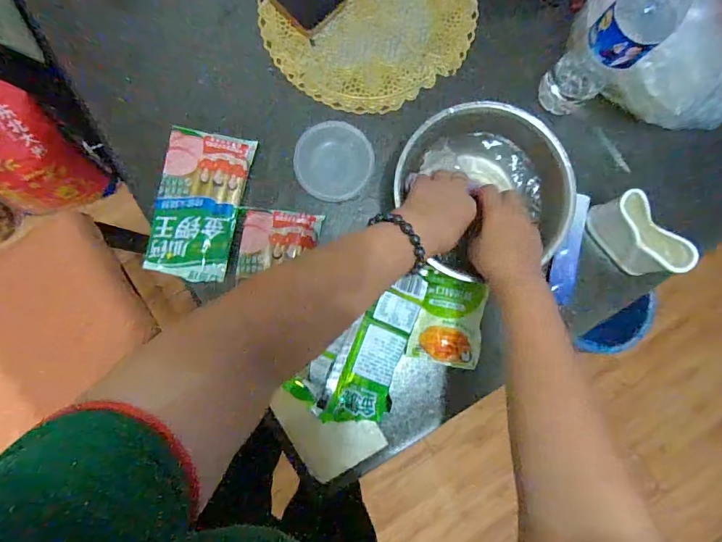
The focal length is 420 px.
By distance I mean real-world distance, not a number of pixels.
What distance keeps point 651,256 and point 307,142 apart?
43.6 centimetres

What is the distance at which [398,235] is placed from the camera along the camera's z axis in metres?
0.388

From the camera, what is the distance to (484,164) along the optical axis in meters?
0.528

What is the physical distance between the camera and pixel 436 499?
1.285 meters

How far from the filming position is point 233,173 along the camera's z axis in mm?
515

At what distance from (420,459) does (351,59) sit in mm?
1154

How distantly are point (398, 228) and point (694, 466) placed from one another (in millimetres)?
1839

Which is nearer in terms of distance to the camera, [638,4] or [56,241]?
[638,4]

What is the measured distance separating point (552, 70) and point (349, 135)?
0.281 metres

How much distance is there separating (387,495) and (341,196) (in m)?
1.069

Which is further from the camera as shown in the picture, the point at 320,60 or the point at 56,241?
the point at 56,241

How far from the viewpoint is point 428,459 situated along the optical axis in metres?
1.296

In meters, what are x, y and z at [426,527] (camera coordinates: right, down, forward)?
(0.200, 0.782, 1.274)

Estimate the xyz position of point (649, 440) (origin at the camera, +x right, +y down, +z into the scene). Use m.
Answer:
(1.022, 0.600, 1.480)

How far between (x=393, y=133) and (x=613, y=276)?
35.4 cm

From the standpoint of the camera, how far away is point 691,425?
1.476m

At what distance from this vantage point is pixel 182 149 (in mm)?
507

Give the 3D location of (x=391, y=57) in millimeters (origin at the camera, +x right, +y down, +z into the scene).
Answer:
(41, -288, 562)

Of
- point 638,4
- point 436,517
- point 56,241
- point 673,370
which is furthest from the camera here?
point 673,370

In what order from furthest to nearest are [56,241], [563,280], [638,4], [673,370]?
[673,370]
[56,241]
[563,280]
[638,4]

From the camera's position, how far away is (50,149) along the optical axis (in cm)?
99.7

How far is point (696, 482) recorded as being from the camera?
157.4 cm

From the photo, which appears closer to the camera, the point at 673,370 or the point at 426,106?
the point at 426,106
